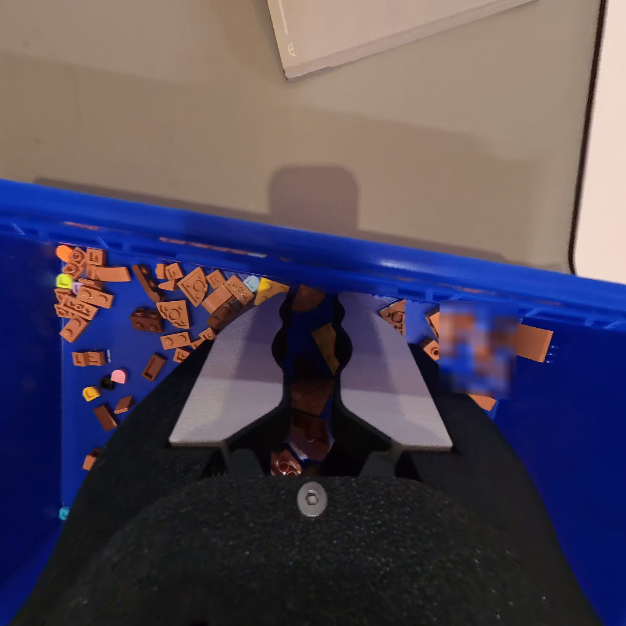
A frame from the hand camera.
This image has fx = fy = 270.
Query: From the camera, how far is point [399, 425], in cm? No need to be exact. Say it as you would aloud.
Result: seven centimetres
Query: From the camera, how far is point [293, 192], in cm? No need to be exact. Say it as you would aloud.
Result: fourteen centimetres
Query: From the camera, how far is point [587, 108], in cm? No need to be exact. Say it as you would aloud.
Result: fourteen centimetres
